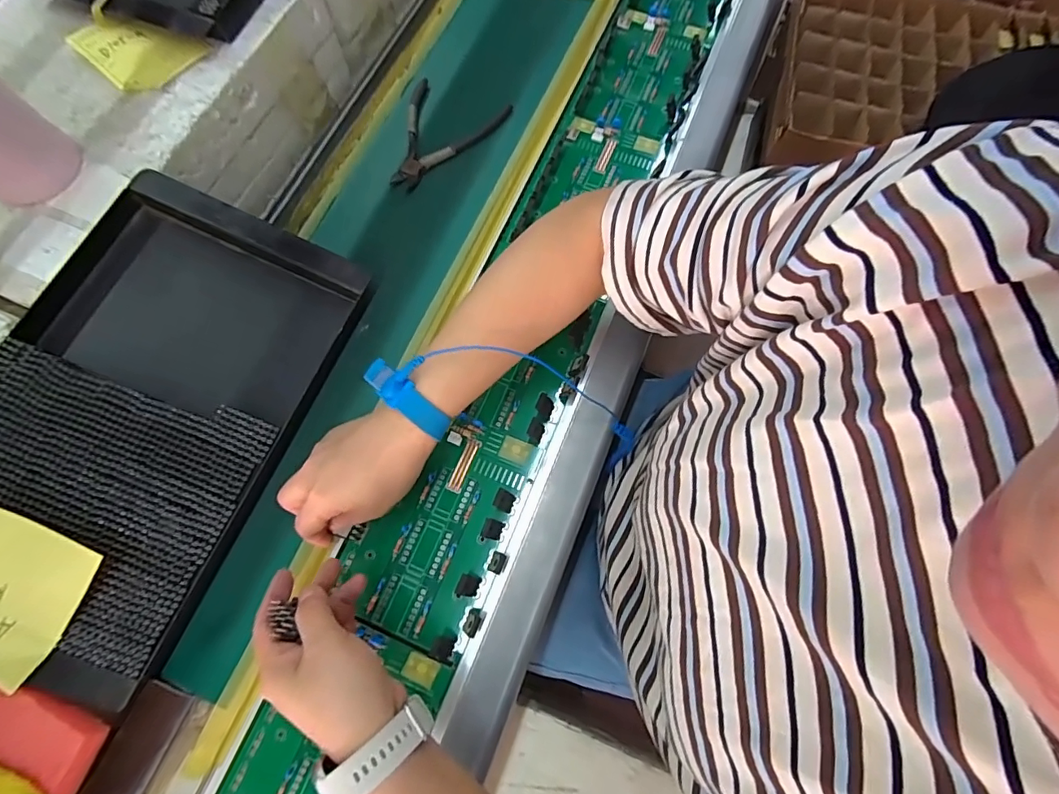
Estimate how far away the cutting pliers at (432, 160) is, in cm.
52.5
